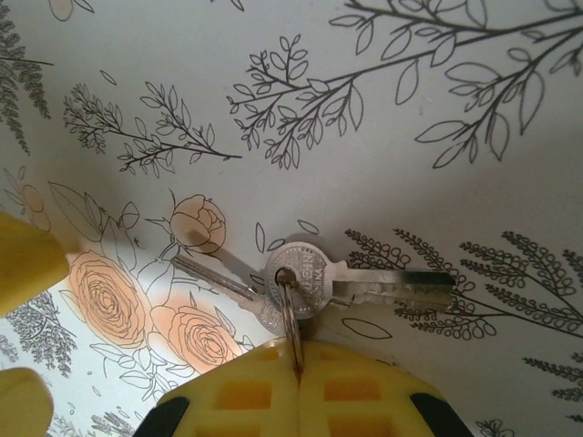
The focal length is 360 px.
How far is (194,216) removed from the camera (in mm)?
92

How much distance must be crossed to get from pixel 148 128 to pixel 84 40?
28mm

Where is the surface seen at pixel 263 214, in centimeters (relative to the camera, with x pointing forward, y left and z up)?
(8.3, 0.7, 0.1)

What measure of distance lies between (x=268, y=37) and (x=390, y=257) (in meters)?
0.050

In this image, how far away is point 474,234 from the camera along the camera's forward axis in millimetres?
64

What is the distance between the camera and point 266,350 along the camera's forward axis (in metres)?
0.081

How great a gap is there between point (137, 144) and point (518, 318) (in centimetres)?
9.5

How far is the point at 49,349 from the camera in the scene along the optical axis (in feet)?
0.517

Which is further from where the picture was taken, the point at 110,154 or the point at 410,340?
the point at 110,154

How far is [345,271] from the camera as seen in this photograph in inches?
3.09

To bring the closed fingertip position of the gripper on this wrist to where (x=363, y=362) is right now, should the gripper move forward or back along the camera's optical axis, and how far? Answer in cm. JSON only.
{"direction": "back", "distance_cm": 1.9}

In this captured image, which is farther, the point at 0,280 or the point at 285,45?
the point at 0,280

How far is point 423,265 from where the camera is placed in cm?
7.0

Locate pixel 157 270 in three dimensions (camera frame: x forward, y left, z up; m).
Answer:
(0.106, 0.041, -0.016)

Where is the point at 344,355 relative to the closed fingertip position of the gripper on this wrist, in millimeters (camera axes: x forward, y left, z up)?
(-16, -10, 6)

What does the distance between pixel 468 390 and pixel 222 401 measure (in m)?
0.051

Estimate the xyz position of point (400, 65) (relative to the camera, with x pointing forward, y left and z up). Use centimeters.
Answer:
(6.0, -1.8, 2.6)

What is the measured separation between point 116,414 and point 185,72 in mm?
147

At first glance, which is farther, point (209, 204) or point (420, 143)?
point (209, 204)

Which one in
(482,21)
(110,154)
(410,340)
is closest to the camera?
(482,21)

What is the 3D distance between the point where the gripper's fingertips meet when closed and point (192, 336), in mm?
36

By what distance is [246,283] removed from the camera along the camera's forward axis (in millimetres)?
92

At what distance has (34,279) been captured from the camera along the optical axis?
0.100m

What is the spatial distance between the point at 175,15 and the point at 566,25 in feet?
0.233

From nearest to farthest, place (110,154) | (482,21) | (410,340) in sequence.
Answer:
(482,21) < (410,340) < (110,154)

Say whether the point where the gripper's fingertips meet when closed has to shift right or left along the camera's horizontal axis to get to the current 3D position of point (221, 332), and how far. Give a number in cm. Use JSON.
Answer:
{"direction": "left", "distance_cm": 2.2}

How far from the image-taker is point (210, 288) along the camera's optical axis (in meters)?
0.099
